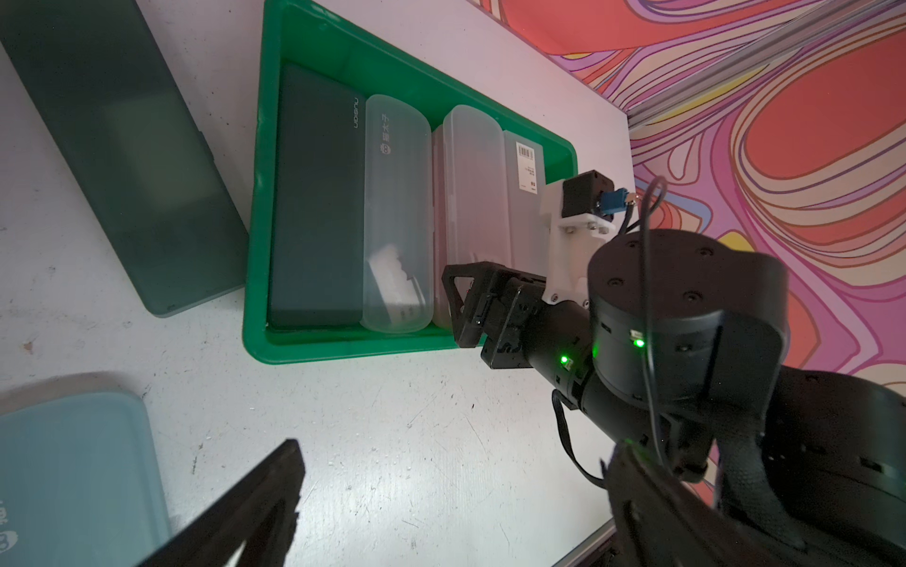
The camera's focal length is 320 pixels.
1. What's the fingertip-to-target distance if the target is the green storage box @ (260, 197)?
approximately 19 cm
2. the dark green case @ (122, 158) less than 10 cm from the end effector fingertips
no
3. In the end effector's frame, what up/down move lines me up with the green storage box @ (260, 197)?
up: 4 cm
